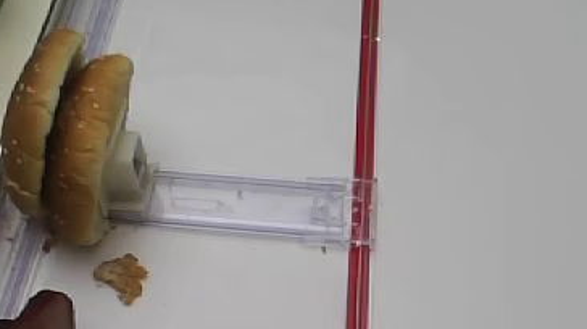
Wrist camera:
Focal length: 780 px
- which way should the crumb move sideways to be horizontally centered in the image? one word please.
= right
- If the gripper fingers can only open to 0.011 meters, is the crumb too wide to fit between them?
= Yes
